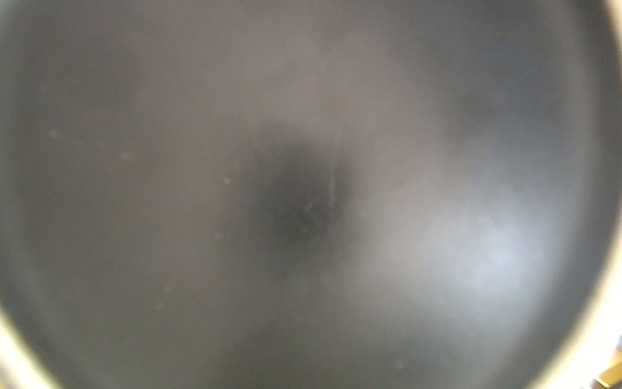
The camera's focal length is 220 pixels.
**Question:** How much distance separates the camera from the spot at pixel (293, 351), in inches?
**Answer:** roughly 3 in

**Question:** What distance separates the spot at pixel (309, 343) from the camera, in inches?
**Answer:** roughly 3 in

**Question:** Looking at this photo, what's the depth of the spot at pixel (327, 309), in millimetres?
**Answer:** roughly 84 mm

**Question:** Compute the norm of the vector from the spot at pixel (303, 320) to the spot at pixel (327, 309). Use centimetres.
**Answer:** roughly 1 cm

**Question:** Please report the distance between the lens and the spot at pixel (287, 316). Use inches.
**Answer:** roughly 3 in

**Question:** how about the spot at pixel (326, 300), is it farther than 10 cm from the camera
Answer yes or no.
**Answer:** no

